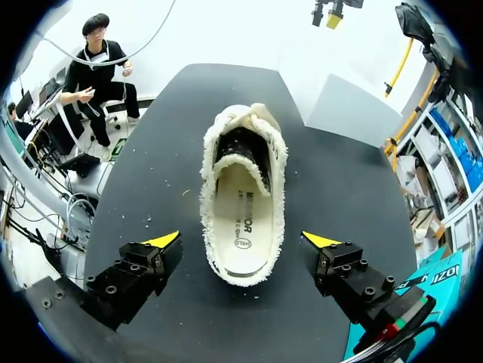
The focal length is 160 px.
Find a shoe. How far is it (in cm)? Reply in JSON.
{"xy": [242, 200], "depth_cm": 18.3}
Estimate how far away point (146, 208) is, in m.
0.186
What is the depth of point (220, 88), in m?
0.379
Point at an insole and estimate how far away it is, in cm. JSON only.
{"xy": [242, 227], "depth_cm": 16.5}
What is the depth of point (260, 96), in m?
0.375
